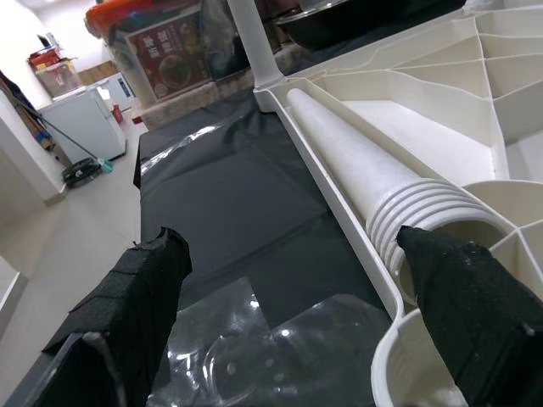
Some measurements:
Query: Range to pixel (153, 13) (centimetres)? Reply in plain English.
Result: Somewhere near 94.6 cm.
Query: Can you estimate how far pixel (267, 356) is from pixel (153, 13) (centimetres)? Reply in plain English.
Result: roughly 102.7 cm
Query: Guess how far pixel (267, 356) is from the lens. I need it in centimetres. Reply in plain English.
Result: About 16.2 cm from the camera.
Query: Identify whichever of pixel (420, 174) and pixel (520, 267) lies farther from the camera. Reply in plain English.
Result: Looks like pixel (420, 174).
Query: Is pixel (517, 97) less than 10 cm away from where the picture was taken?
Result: No
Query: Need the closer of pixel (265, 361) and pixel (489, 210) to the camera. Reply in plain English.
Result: Pixel (489, 210), by the look of it.
